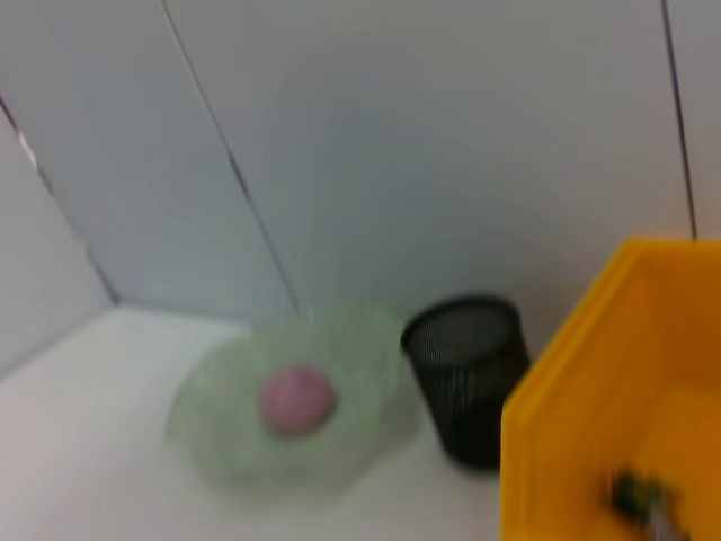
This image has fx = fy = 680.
Tell me how far into the scene the pink peach near (296, 401) sits, measured from the camera. Report lengths in mm. Roughly is fine. Answer in a sentence.
Answer: The camera sees the pink peach near (296, 401) at a depth of 565 mm.
Can you tell me which is farther away, the point at (359, 229) or the yellow bin near (597, 440)? Answer in a sentence.
Answer: For the point at (359, 229) versus the yellow bin near (597, 440), the deeper object is the point at (359, 229).
Check whether the distance from the camera to the point at (596, 371) exceeds 180 mm.
Answer: yes
distance camera the point at (313, 113)
Report lengths in mm. Roughly is fine. Answer in a sentence.
Answer: From the look of it, the point at (313, 113) is 554 mm from the camera.
